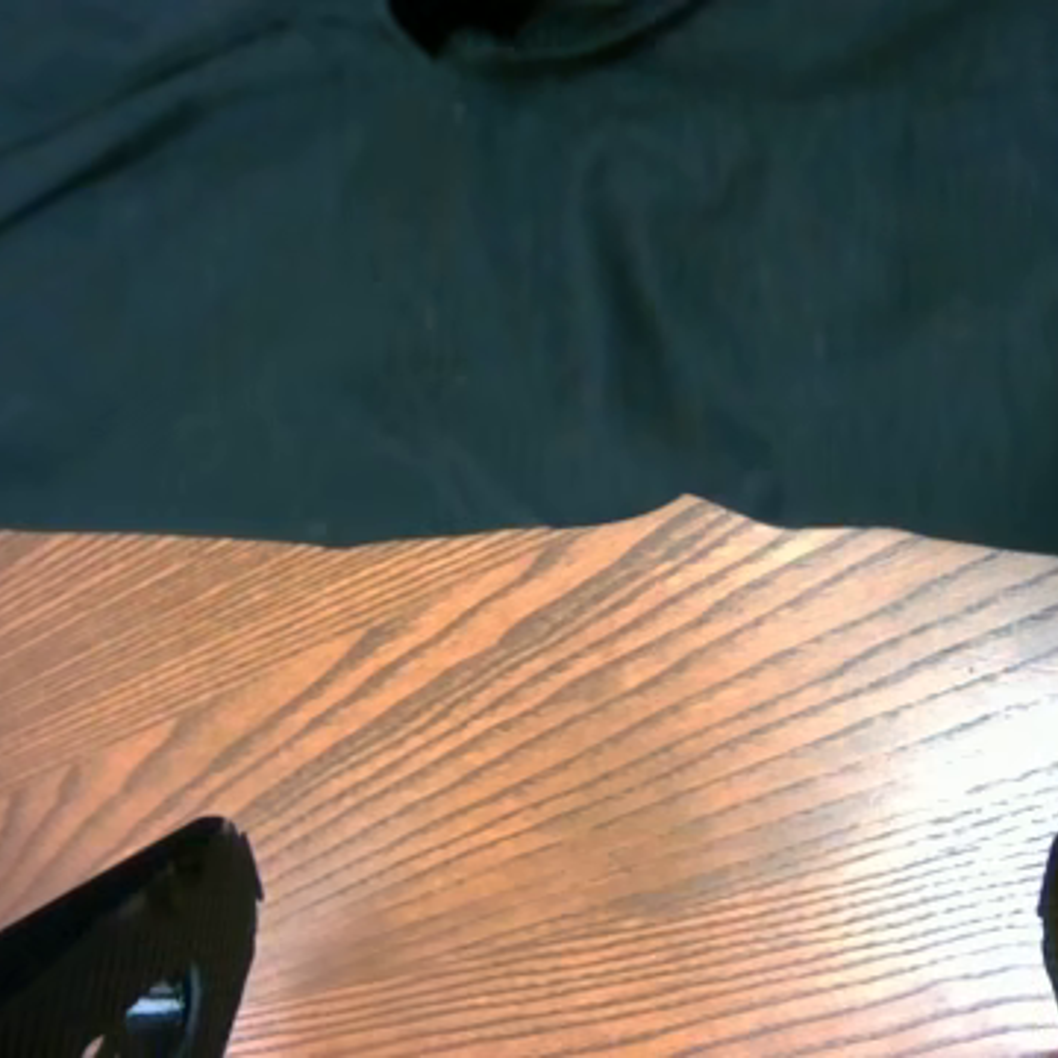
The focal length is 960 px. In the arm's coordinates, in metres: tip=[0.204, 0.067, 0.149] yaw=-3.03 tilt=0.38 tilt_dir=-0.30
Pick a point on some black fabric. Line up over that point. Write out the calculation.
Black fabric: at (201, 265)
Where the gripper would land: (870, 502)
Gap right in the image ≈ -0.210 m
Gap up in the image ≈ 0.055 m
Image right, in the arm's axes = (cos(yaw), sin(yaw)) = (cos(-3.03), sin(-3.03)) = (-0.994, -0.111)
Image up, in the arm's axes = (-sin(yaw), cos(yaw)) = (0.111, -0.994)
Move = gap right · image right + gap up · image up = -0.210 · (-0.994, -0.111) + 0.055 · (0.111, -0.994) = (0.215, -0.031) m
Target = tip + move = (0.204, 0.067) + (0.215, -0.031) = (0.419, 0.036) m
Distance to move = √(0.215² + (-0.031)²) = 0.217 m
Lined up to begin with (within 0.02 m)? 0.217 ≥ 0.02, so no
